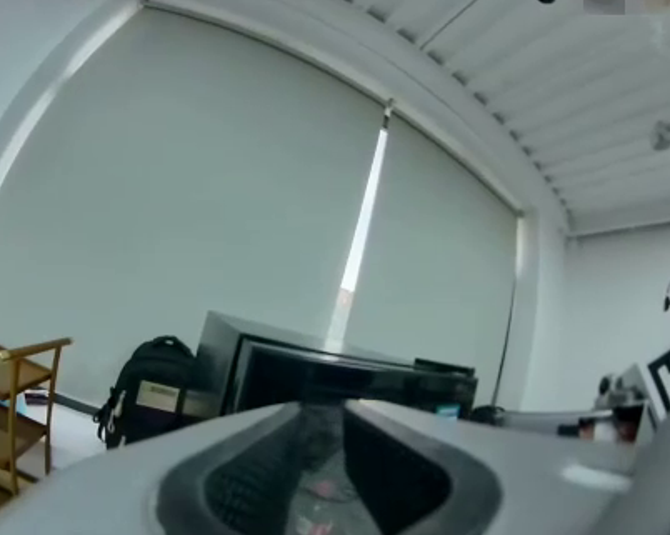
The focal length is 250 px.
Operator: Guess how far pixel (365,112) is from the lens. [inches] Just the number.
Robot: 63.3
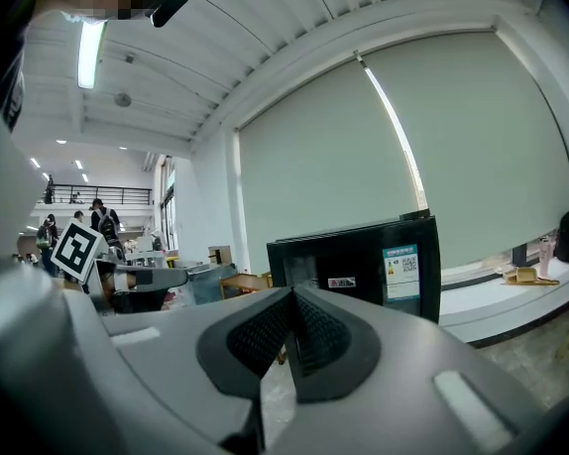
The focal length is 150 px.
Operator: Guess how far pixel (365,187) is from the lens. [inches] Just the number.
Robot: 42.9
